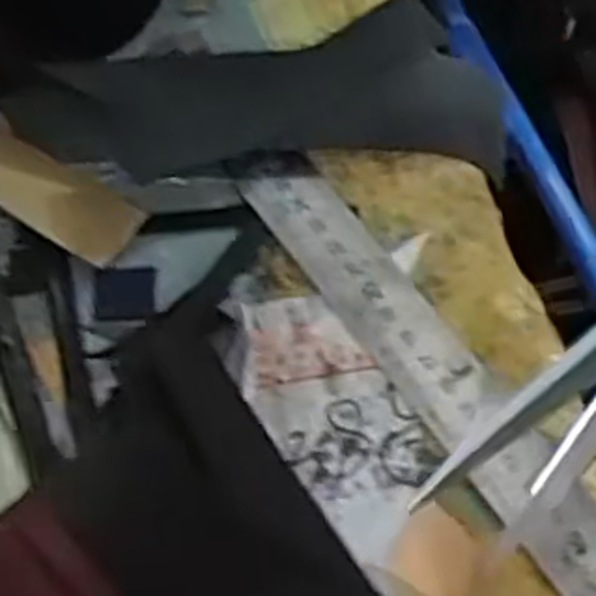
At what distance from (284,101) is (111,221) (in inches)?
2.73

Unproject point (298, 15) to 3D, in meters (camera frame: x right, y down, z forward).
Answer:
(0.001, -0.101, 0.379)

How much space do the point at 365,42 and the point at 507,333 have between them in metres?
0.120

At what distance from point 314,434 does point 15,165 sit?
0.125 metres

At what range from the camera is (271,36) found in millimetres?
375

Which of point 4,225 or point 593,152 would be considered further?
point 593,152

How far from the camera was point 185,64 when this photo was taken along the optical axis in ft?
1.205

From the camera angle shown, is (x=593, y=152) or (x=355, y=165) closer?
(x=355, y=165)

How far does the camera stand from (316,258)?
332 millimetres

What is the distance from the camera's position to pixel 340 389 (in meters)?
0.312

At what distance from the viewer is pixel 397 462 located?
301mm

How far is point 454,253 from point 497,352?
3.7cm

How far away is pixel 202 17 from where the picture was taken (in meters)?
0.378

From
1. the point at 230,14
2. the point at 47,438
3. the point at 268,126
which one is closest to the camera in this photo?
the point at 47,438

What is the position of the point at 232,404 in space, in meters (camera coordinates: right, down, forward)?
(-0.019, 0.031, 0.313)

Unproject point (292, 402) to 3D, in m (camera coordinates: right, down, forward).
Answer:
(-0.001, 0.031, 0.313)

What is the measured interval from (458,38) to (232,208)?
0.241 metres

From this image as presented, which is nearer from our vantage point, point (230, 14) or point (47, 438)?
point (47, 438)

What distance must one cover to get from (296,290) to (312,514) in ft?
0.235

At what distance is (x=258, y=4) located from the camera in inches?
15.04

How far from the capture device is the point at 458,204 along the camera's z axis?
33.9cm

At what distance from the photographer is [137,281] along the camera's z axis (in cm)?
33.4

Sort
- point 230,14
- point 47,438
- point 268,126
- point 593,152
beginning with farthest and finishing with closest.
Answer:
point 593,152 → point 230,14 → point 268,126 → point 47,438
